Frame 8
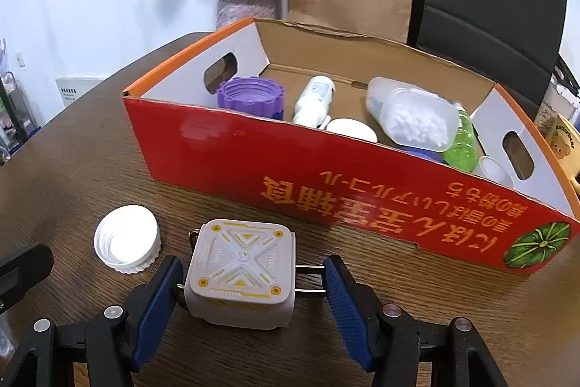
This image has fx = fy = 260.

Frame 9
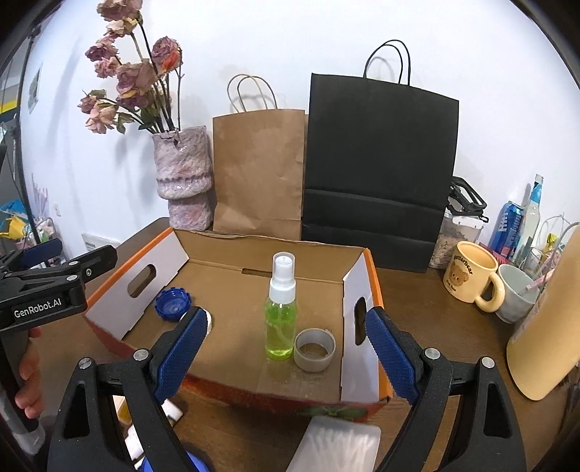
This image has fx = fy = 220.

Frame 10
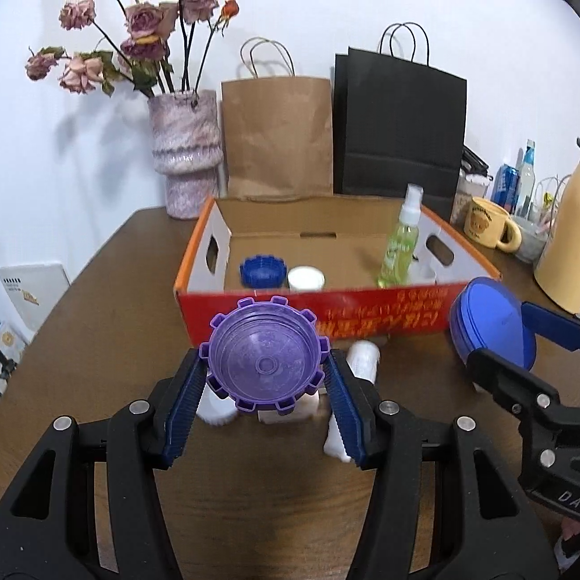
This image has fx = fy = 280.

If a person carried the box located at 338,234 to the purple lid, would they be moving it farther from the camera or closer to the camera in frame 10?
closer
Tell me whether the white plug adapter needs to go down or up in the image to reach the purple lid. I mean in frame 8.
up
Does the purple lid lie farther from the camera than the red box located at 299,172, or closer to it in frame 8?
farther
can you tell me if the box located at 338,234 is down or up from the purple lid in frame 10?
up
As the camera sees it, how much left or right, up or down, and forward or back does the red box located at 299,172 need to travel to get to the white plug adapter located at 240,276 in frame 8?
left: 1.1 in, down: 1.6 in and back: 1.2 in
